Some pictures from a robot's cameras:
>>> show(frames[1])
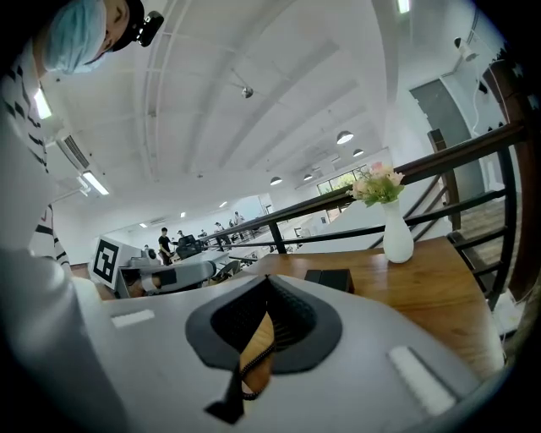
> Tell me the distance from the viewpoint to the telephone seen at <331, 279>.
approximately 32 centimeters
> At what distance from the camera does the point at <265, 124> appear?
approximately 376 centimeters
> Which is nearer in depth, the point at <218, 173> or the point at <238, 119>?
the point at <238, 119>
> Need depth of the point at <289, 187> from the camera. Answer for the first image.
approximately 640 centimeters
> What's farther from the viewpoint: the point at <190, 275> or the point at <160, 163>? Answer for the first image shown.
the point at <160, 163>
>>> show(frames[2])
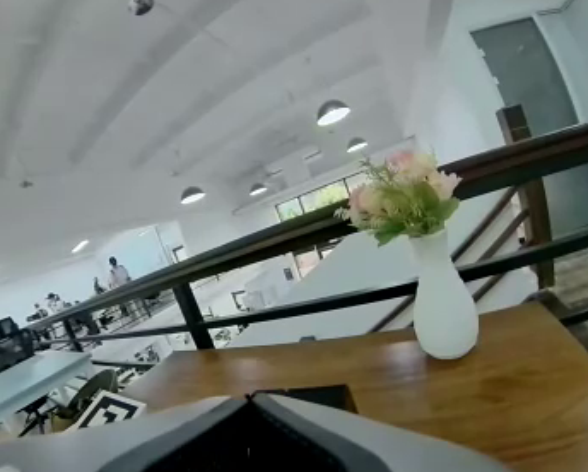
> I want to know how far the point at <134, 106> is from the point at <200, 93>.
approximately 117 centimeters
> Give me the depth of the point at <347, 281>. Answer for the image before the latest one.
approximately 29 centimeters
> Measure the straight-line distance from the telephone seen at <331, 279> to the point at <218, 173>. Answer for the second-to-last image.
approximately 613 centimeters
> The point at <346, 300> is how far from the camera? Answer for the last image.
approximately 75 centimeters
